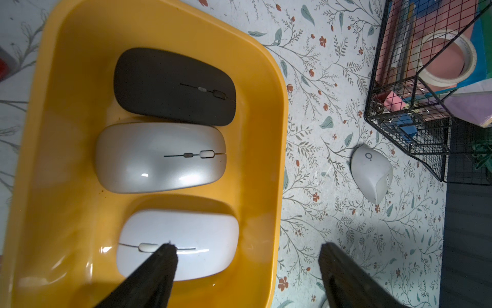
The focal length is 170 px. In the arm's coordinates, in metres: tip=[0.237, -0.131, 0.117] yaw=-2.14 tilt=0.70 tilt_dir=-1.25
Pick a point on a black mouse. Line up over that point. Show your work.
Black mouse: pixel (172, 85)
Where the gripper would land: (207, 215)
Error right in the picture ≈ -0.033 m
Error up in the picture ≈ 0.111 m
Picture right, in the arm's axes = (cos(yaw), sin(yaw)) = (cos(-2.14), sin(-2.14)) = (-0.539, -0.842)
Picture up, in the arm's axes = (-sin(yaw), cos(yaw)) = (0.842, -0.539)
Move = error right × picture right + error up × picture up = -0.033 × (-0.539, -0.842) + 0.111 × (0.842, -0.539) = (0.111, -0.032) m
Target = tip + move = (0.237, -0.131) + (0.111, -0.032) = (0.348, -0.163) m
Distance to move = √(0.111² + (-0.032)²) = 0.116 m
Lined up before moving (within 0.02 m)? 0.116 ≥ 0.02, so no
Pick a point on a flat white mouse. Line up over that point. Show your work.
Flat white mouse: pixel (186, 234)
Where the gripper would land: (207, 215)
Error right in the picture ≈ -0.019 m
Error up in the picture ≈ -0.013 m
Picture right, in the arm's axes = (cos(yaw), sin(yaw)) = (cos(-2.14), sin(-2.14)) = (-0.539, -0.842)
Picture up, in the arm's axes = (-sin(yaw), cos(yaw)) = (0.842, -0.539)
Move = error right × picture right + error up × picture up = -0.019 × (-0.539, -0.842) + (-0.013) × (0.842, -0.539) = (-0.001, 0.023) m
Target = tip + move = (0.237, -0.131) + (-0.001, 0.023) = (0.236, -0.108) m
Distance to move = √((-0.001)² + 0.023²) = 0.023 m
Lined up before moving (within 0.02 m)? 0.023 ≥ 0.02, so no
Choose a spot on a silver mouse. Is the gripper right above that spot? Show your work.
Silver mouse: pixel (159, 157)
Where the gripper would land: (207, 215)
Error right in the picture ≈ -0.042 m
Error up in the picture ≈ 0.050 m
Picture right, in the arm's axes = (cos(yaw), sin(yaw)) = (cos(-2.14), sin(-2.14)) = (-0.539, -0.842)
Picture up, in the arm's axes = (-sin(yaw), cos(yaw)) = (0.842, -0.539)
Move = error right × picture right + error up × picture up = -0.042 × (-0.539, -0.842) + 0.050 × (0.842, -0.539) = (0.065, 0.008) m
Target = tip + move = (0.237, -0.131) + (0.065, 0.008) = (0.302, -0.123) m
Distance to move = √(0.065² + 0.008²) = 0.065 m
Lined up (within 0.02 m)? 0.065 ≥ 0.02, so no
